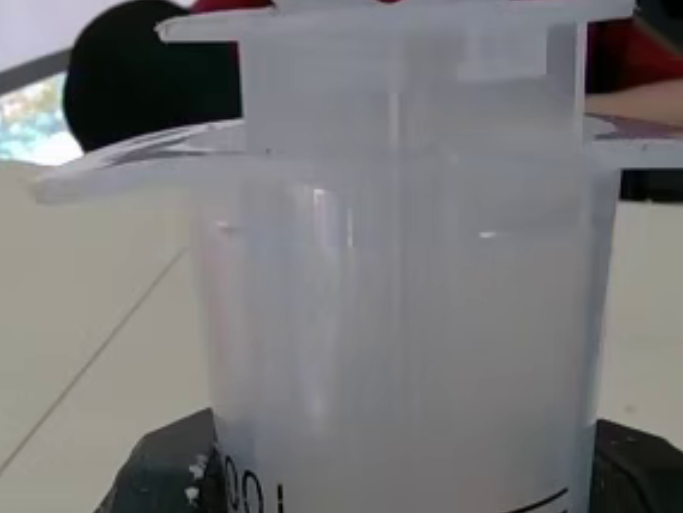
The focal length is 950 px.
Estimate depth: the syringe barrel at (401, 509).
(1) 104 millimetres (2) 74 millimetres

2

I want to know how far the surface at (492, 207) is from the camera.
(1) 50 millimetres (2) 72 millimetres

2

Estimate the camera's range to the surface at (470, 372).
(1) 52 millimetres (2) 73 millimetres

2

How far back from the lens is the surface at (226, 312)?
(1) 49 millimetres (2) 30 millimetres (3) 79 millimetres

3

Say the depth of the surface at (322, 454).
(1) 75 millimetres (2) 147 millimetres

1

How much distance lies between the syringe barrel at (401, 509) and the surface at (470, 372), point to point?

12 millimetres

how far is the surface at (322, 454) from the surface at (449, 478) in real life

10 millimetres

